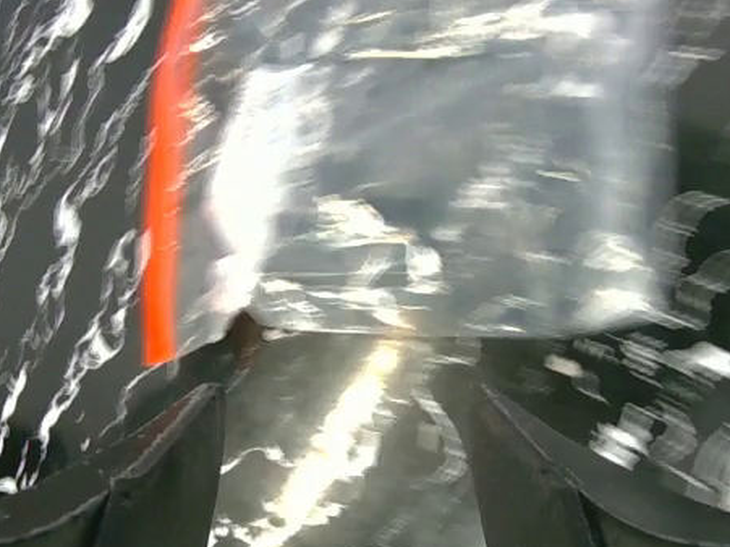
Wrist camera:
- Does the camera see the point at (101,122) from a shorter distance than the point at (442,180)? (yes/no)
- no
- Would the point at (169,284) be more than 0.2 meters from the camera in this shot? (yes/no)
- yes
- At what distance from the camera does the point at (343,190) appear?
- 0.308 meters
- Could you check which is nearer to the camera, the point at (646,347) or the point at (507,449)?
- the point at (507,449)
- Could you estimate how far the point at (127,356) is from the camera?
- 0.340 meters
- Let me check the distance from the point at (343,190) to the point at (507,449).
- 0.214 meters
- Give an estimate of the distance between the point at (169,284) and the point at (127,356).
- 0.071 meters
